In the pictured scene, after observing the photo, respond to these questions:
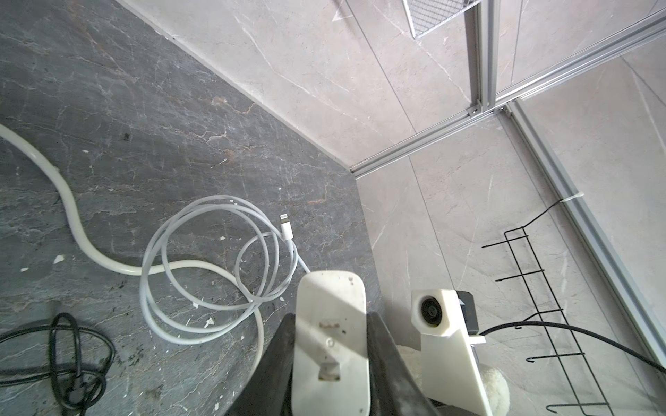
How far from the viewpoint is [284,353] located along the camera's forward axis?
74 mm

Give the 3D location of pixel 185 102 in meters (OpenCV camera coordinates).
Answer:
(-0.202, -0.121, 0.317)

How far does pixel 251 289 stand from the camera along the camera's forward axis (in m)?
0.31

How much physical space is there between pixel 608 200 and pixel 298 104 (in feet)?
2.30

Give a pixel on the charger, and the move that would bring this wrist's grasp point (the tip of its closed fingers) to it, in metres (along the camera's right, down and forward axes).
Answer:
[330, 324], offset (0.000, -0.009, -0.013)

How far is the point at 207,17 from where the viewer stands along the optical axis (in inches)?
13.57

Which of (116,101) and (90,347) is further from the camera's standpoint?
(116,101)

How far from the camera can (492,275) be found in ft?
1.89

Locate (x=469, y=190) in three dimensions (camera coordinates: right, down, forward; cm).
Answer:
(37.7, -1.8, 64.6)

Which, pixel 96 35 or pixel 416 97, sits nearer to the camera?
pixel 96 35

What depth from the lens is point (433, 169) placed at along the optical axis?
70.9 cm

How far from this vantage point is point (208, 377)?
232 millimetres

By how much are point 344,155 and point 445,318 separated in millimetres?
606

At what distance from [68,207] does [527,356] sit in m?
0.79

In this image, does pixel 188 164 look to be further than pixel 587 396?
No

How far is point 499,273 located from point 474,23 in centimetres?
51.8

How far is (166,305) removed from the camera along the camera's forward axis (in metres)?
0.22

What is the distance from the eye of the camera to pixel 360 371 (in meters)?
0.08
